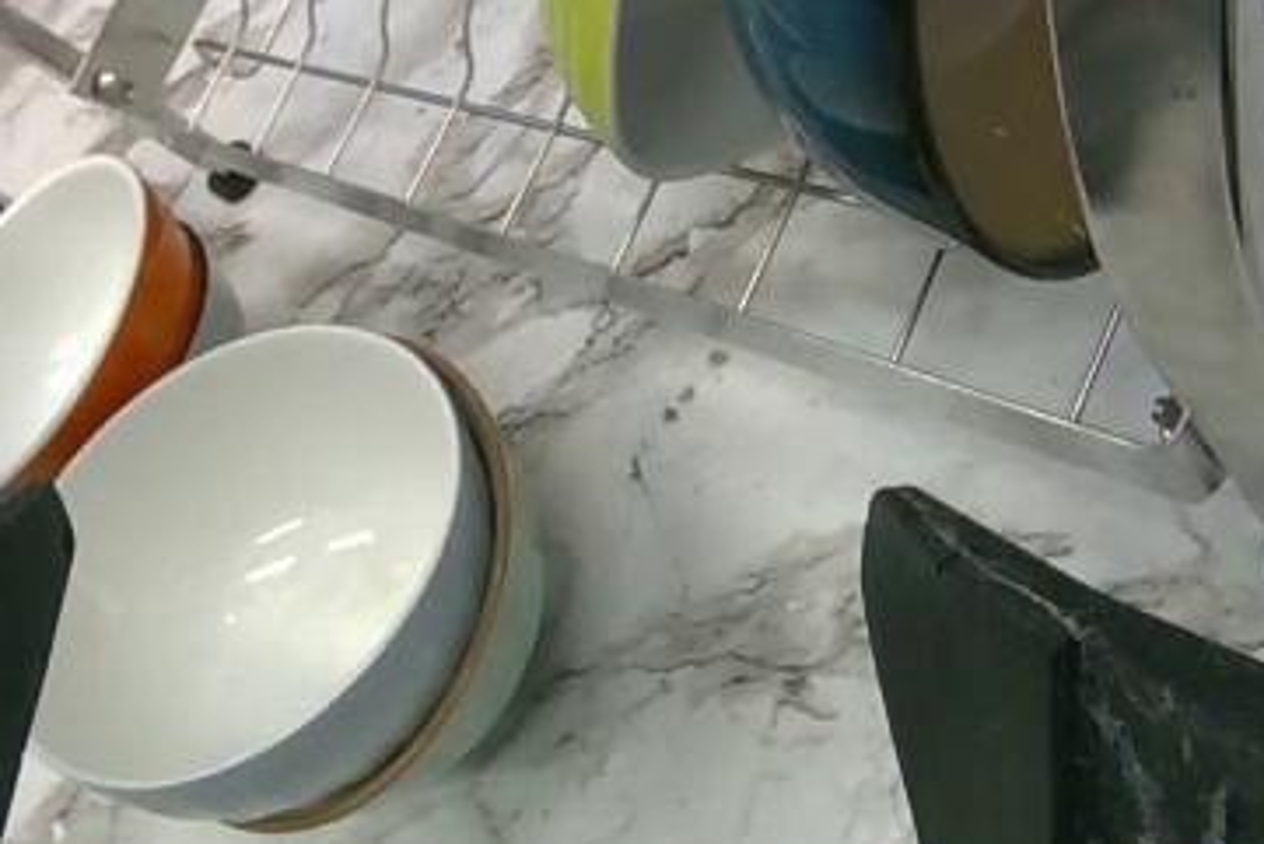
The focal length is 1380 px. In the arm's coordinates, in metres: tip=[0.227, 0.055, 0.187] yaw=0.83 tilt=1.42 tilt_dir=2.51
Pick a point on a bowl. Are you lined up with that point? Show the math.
Bowl: at (281, 509)
Where the gripper would land if it went straight down: (1014, 783)
Gap right in the image ≈ -0.150 m
Gap up in the image ≈ 0.077 m
Image right, in the arm's axes = (cos(yaw), sin(yaw)) = (cos(0.83), sin(0.83)) = (0.675, 0.738)
Image up, in the arm's axes = (-sin(yaw), cos(yaw)) = (-0.738, 0.675)
Move = gap right × image right + gap up × image up = -0.150 × (0.675, 0.738) + 0.077 × (-0.738, 0.675) = (-0.158, -0.059) m
Target = tip + move = (0.227, 0.055) + (-0.158, -0.059) = (0.069, -0.004) m
Distance to move = √((-0.158)² + (-0.059)²) = 0.169 m
Lined up (within 0.02 m)? 0.169 ≥ 0.02, so no
